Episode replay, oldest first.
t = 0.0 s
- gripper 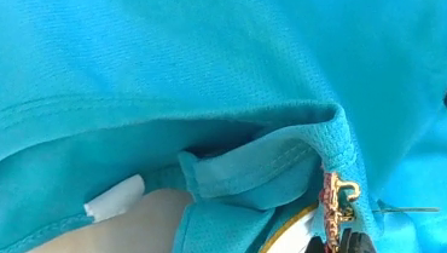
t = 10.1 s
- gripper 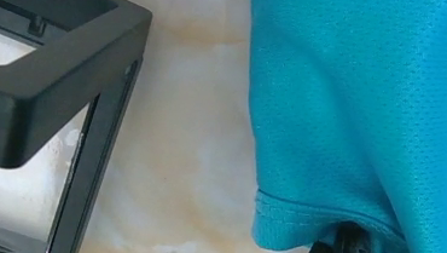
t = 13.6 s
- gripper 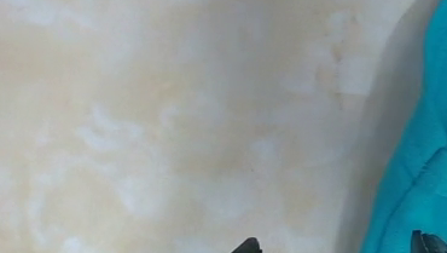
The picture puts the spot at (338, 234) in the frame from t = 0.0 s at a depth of 12.7 centimeters.
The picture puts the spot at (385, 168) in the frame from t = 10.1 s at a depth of 12.3 centimeters.
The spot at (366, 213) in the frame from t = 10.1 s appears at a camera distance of 13.2 centimeters.
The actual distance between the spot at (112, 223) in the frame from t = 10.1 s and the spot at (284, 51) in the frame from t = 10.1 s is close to 7.1 centimeters.
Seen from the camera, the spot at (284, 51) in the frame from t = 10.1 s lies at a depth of 12.7 centimeters.
